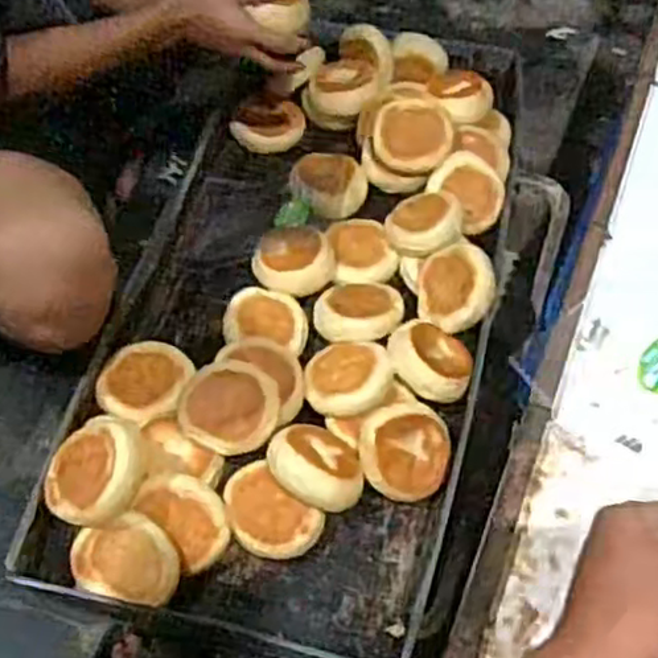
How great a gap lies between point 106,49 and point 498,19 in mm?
912

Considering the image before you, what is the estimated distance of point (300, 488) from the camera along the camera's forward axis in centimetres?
80.3

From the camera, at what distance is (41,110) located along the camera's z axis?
930 millimetres

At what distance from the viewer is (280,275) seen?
96.2 cm

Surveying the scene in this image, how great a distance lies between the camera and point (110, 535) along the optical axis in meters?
0.751

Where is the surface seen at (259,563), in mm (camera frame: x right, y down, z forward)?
(-65, 219, 804)

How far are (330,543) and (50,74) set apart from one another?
1.884 ft

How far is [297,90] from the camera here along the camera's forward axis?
1.125 metres

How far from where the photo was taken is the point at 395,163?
3.384 ft

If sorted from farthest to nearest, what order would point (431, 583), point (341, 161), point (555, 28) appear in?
point (555, 28) → point (341, 161) → point (431, 583)

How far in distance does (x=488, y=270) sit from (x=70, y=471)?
458 millimetres

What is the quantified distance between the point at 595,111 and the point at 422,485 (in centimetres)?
97.6

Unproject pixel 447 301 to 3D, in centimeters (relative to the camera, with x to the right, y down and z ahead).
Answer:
(12.3, -2.8, 89.7)

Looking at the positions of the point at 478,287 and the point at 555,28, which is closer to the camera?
the point at 478,287

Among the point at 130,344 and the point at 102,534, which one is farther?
the point at 130,344

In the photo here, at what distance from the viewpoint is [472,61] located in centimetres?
159.5

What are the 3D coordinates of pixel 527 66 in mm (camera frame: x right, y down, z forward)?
(367, -484, 1585)

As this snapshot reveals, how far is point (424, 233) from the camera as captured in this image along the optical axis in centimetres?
96.0

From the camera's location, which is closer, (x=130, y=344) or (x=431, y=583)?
(x=431, y=583)

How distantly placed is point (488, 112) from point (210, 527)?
62.5 centimetres

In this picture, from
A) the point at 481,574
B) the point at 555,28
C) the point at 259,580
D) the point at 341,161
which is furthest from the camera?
the point at 555,28

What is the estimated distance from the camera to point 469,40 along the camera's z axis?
1617 millimetres

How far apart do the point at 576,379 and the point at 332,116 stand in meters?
0.571
